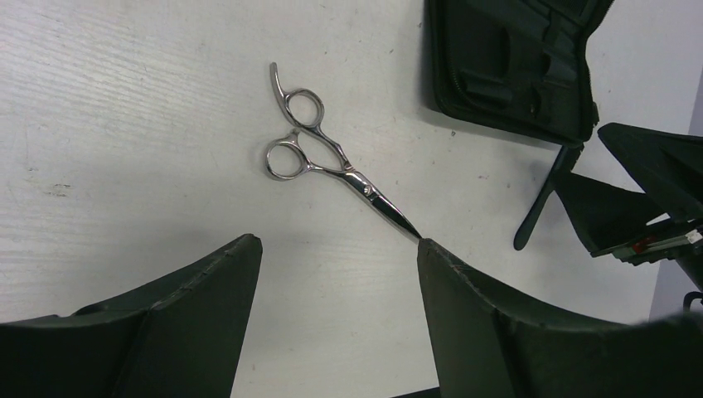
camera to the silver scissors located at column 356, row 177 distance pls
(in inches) 9.6 in
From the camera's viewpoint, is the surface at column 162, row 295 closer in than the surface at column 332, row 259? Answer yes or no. yes
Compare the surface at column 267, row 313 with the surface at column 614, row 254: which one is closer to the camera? the surface at column 267, row 313
